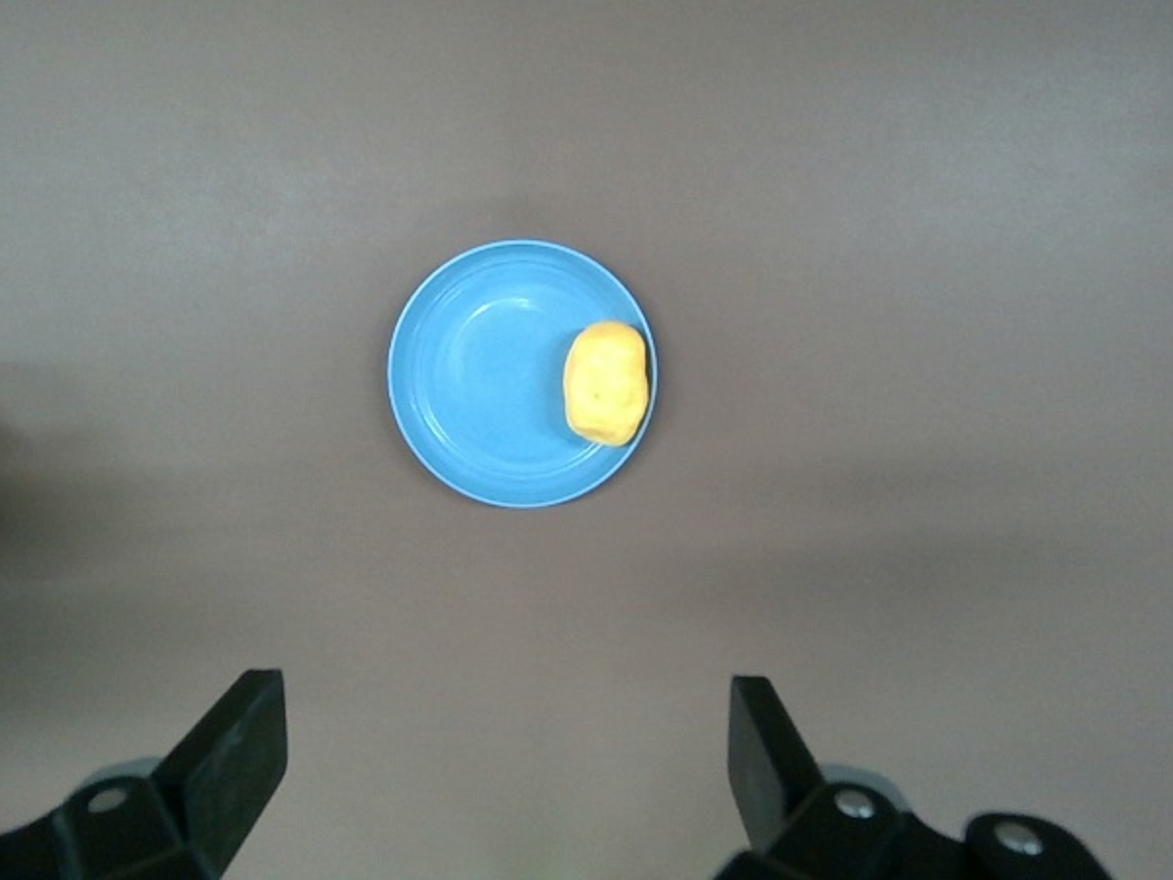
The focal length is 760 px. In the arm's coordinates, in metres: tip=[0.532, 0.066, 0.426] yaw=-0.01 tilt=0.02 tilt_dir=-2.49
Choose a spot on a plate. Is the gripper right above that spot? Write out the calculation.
Plate: pixel (487, 331)
Where the gripper would land: (551, 421)
Error right in the image ≈ -0.048 m
Error up in the image ≈ 0.071 m
Image right, in the arm's axes = (cos(yaw), sin(yaw)) = (cos(-0.01), sin(-0.01)) = (1.000, -0.010)
Image up, in the arm's axes = (-sin(yaw), cos(yaw)) = (0.010, 1.000)
Move = error right × image right + error up × image up = -0.048 × (1.000, -0.010) + 0.071 × (0.010, 1.000) = (-0.047, 0.071) m
Target = tip + move = (0.532, 0.066) + (-0.047, 0.071) = (0.485, 0.137) m
Distance to move = √((-0.047)² + 0.071²) = 0.085 m
Lined up (within 0.02 m)? 0.085 ≥ 0.02, so no
